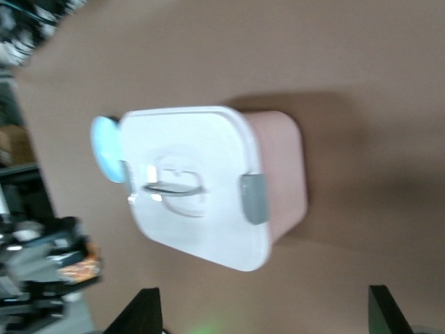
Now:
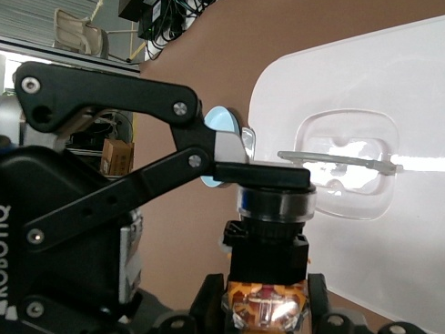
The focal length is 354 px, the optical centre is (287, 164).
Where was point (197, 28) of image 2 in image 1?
[57, 40]
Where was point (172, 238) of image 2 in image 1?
[100, 225]
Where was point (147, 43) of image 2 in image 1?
[6, 46]
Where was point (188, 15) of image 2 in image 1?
[43, 25]
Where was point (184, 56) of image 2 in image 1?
[54, 65]
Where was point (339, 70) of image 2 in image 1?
[163, 131]
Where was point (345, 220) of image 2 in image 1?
[189, 219]
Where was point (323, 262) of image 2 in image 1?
[186, 242]
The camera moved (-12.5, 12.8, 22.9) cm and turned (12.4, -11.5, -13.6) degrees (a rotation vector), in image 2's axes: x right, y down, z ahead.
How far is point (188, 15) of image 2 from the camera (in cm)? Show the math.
Match in image 1: (43, 25)
Lens distortion: small
With the camera's turn undone = (43, 25) rotated by (-12.4, 11.5, 13.6) degrees = (171, 79)
Disparity in y = 79 - 15 = 64 px
Pixels from centre = 79 - 164 = -85 px
Depth = (focal length * move down - pixels from centre * move ahead) / disparity = (354 * 12.8 - (-85) * 22.9) / 64 = (4531.2 - (-1946.5)) / 64 = 6477.7 / 64 = 101.2 cm
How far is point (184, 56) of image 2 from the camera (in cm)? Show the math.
Match in image 1: (54, 65)
Lens distortion: small
With the camera's turn undone = (54, 65) rotated by (-12.4, 11.5, 13.6) degrees = (169, 112)
Disparity in y = 112 - 56 = 56 px
Pixels from centre = 112 - 164 = -52 px
Depth = (focal length * move down - pixels from centre * move ahead) / disparity = (354 * 12.8 - (-52) * 22.9) / 56 = (4531.2 - (-1190.8)) / 56 = 5722 / 56 = 102.2 cm
